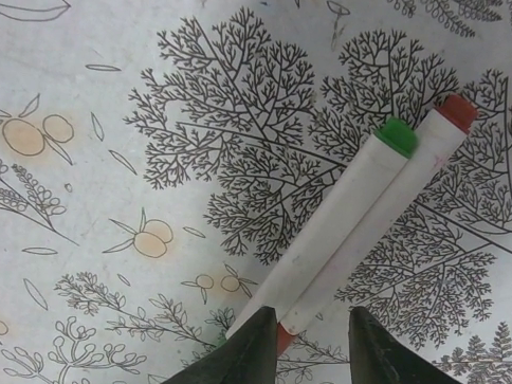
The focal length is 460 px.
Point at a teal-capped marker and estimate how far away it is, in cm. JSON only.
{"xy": [383, 156], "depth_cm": 12.9}
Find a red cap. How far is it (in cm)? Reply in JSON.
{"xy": [457, 110], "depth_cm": 12.7}
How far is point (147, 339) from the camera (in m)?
0.174
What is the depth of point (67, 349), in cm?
17.4
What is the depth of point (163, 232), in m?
0.152
